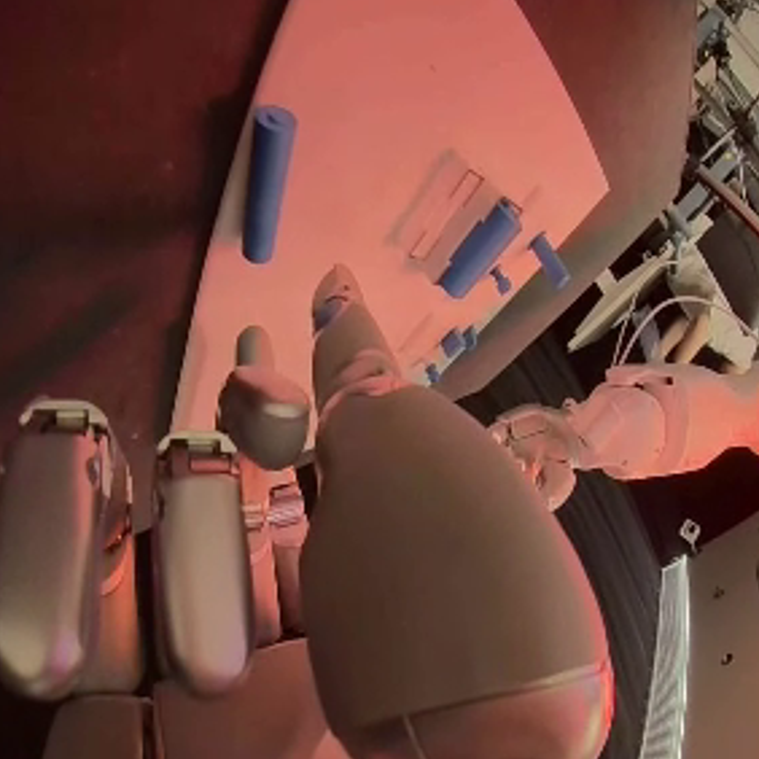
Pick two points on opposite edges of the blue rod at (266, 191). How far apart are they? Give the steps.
Physical span ≈ 4.9 cm
Opposite edges: (259, 263), (276, 105)
Span in pixels = sqrt((276 - 259)^2 + (263 - 105)^2) = 159 px
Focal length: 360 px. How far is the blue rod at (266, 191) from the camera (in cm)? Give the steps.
Distance from the camera = focal length * physical span / span in pixels = 360 * 4.9 / 159 = 11.1 cm
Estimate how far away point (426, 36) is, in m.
0.103
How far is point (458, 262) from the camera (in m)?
0.214
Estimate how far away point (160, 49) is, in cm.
7.4
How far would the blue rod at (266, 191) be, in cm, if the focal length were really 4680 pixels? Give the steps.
Distance from the camera = focal length * physical span / span in pixels = 4680 * 4.9 / 159 = 144.2 cm
